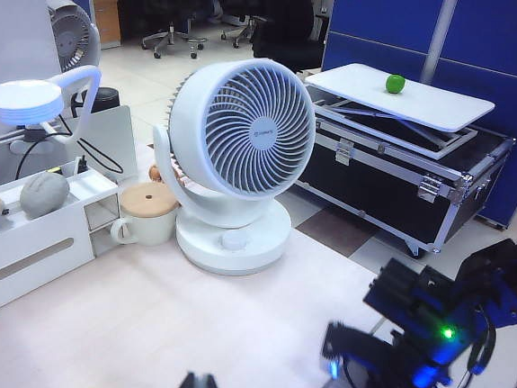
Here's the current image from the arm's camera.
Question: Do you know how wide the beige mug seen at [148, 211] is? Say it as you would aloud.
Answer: ninety millimetres

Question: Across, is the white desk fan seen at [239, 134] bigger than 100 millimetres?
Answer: yes

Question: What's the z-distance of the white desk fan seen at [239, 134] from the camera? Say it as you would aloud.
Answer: five hundred fifty-eight millimetres

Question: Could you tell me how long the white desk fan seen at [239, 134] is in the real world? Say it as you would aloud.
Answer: three hundred twenty-four millimetres

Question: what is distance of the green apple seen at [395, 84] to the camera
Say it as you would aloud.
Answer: one thousand eight hundred nineteen millimetres

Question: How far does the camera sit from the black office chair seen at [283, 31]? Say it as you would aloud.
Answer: three thousand three hundred sixty-four millimetres

